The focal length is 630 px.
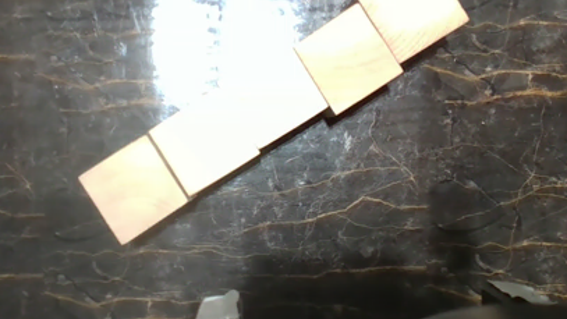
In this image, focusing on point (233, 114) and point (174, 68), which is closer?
point (233, 114)

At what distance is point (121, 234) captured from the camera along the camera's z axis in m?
0.372

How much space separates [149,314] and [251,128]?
151 millimetres

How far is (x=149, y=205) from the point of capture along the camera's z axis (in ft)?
1.221

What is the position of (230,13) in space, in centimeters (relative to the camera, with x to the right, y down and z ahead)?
(-3.6, -9.8, 42.1)

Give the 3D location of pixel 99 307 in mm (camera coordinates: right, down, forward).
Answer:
(-124, 100, 423)

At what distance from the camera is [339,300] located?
43.0 centimetres

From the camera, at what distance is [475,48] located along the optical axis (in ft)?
1.410

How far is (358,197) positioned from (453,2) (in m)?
0.138

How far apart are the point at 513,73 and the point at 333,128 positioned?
0.410ft

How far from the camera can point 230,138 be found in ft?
1.228

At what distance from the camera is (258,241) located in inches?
16.80

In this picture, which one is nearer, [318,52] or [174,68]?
[318,52]

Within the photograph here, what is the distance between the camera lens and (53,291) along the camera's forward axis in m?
0.421

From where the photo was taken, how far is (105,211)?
372 mm

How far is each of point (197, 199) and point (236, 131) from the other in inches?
2.86

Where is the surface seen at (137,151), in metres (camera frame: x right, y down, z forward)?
(-0.087, -0.005, 0.372)

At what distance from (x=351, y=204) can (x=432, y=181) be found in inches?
2.21

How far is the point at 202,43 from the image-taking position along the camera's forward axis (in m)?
0.421

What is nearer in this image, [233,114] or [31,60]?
[233,114]

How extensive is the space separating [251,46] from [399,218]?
152mm
